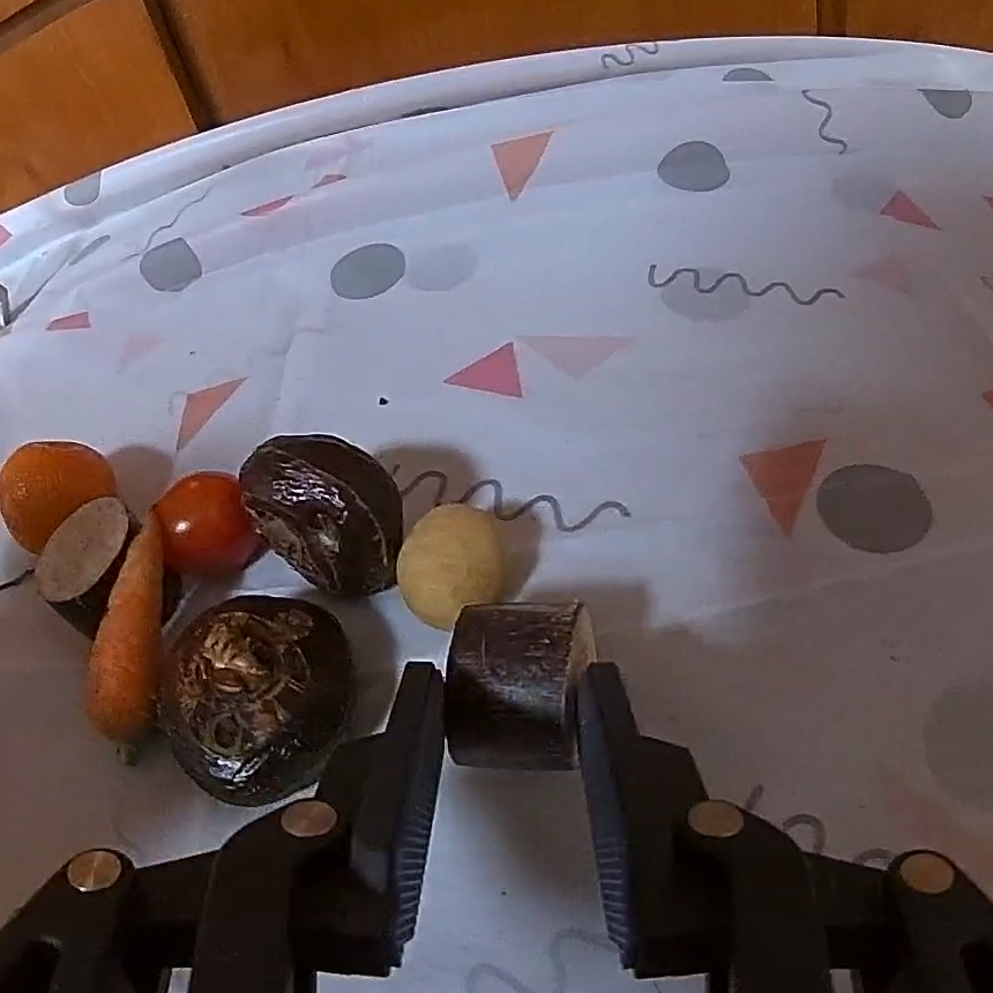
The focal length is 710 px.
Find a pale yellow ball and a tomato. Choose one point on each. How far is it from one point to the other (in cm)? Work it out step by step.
Pale yellow ball: pixel (450, 565), depth ≈ 15.2 cm
Tomato: pixel (207, 523), depth ≈ 17.0 cm
Offset across the image ≈ 6.5 cm
Depth offset = 17.0 − 15.2 = 1.8 cm
Straight-line distance = √(offset across the image² + depth offset²) = √(6.5² + 1.8²) = 6.7 cm
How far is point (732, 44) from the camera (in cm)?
33.6
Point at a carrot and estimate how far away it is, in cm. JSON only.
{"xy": [129, 648], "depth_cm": 14.7}
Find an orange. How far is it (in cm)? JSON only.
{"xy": [46, 482], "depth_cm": 17.8}
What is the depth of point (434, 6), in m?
0.328
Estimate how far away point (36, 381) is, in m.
0.261
